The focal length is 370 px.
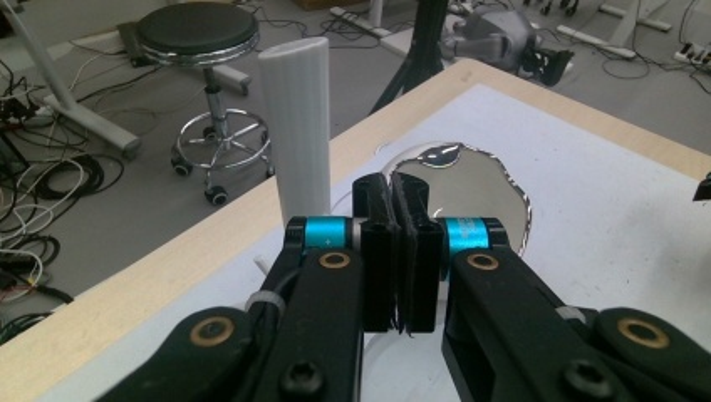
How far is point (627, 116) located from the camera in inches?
69.07

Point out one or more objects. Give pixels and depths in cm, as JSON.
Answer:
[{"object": "post", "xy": [295, 126], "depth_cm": 12.5}]

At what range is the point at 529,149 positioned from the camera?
49.2cm

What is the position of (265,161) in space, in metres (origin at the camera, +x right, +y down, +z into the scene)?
(-0.333, -0.147, 1.348)

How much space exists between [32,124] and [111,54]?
600 millimetres

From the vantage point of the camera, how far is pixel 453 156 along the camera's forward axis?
292 millimetres

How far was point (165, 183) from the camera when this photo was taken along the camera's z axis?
1262 millimetres

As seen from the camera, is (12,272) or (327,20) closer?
(12,272)

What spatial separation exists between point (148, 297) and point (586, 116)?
654 millimetres

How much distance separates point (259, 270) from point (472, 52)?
186.0 cm

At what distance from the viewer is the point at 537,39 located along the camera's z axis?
6.174 ft

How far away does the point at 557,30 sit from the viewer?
234.0 cm

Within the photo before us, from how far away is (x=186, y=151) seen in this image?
52.77 inches

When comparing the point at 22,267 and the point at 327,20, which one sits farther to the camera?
the point at 327,20

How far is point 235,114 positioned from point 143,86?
0.626m

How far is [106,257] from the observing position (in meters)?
1.059

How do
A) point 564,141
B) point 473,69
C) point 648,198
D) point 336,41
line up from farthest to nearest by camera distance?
point 336,41, point 473,69, point 564,141, point 648,198

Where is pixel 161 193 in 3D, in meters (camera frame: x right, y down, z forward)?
(-0.659, -0.026, 1.231)
